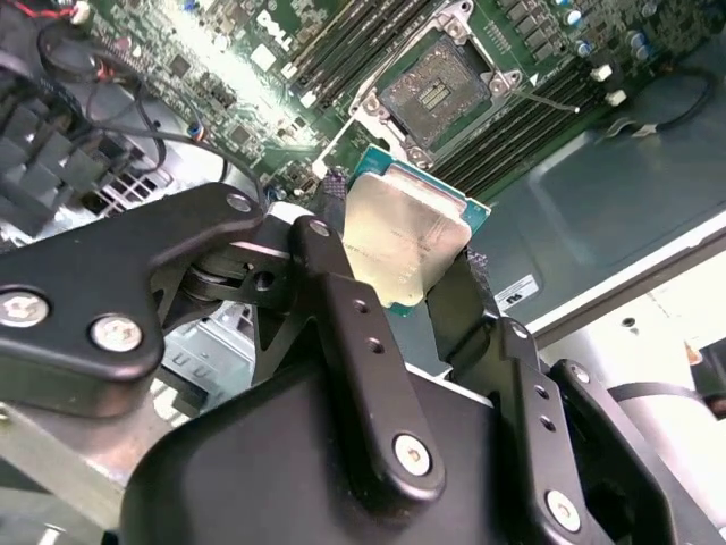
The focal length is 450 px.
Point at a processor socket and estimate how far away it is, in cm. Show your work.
Position in the image: (437, 92)
Edges: (382, 140), (483, 45)
Size in the image = √((483 - 382)² + (140 - 45)²) = 139 px
Real size ≈ 8.7 cm
Distance = focal length × real size / size in the image = 450 × 8.7 / 139 = 28.2 cm
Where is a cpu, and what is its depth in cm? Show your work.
Position in the image: (403, 239)
Edges: (344, 204), (449, 264)
Size in the image = √((449 - 344)² + (264 - 204)²) = 121 px
Real size ≈ 4.0 cm
Distance = focal length × real size / size in the image = 450 × 4.0 / 121 = 14.9 cm
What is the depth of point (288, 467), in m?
0.061
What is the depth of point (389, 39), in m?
0.284
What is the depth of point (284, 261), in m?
0.104
